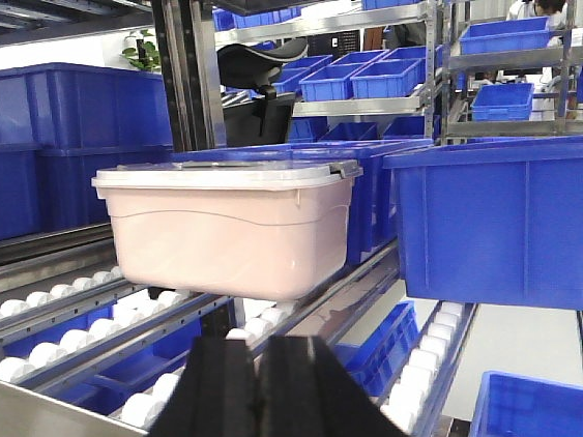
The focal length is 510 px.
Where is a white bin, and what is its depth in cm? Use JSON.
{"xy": [229, 233], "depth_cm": 58.2}
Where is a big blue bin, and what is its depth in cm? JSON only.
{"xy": [500, 223], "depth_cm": 54.2}
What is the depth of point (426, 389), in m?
0.410
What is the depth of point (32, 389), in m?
0.458
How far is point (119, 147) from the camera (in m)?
1.058
